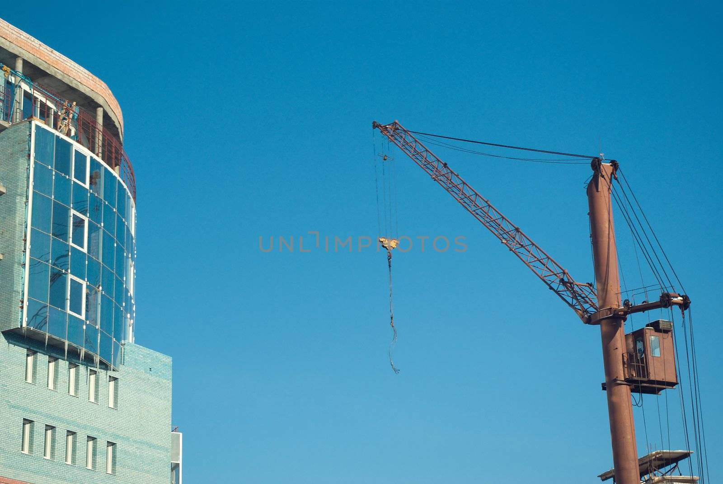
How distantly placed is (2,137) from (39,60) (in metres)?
8.42

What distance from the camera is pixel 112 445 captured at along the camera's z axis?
70250 millimetres

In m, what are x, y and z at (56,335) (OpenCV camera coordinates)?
(-18.32, 5.64, 66.25)

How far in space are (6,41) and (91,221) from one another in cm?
1321

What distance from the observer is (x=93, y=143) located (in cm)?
7862

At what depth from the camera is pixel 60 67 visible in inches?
3041

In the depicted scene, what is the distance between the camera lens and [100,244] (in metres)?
72.7

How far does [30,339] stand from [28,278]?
3.62 meters

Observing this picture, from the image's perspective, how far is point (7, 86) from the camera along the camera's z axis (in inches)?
2817

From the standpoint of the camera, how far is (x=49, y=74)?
7638cm

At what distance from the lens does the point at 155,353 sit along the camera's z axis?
251ft

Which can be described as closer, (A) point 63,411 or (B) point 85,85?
(A) point 63,411

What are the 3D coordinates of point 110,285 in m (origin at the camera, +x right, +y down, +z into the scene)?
(-16.64, 2.88, 73.19)

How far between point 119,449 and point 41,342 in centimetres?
914

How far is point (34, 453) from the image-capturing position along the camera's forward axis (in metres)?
63.5

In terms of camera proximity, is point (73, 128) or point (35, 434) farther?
point (73, 128)

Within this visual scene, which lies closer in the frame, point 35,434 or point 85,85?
point 35,434

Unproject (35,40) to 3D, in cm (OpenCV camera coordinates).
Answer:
(-2223, -1376, 7538)

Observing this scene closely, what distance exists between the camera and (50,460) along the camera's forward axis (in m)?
64.6

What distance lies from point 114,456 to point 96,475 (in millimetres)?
2288

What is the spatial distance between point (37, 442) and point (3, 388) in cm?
397
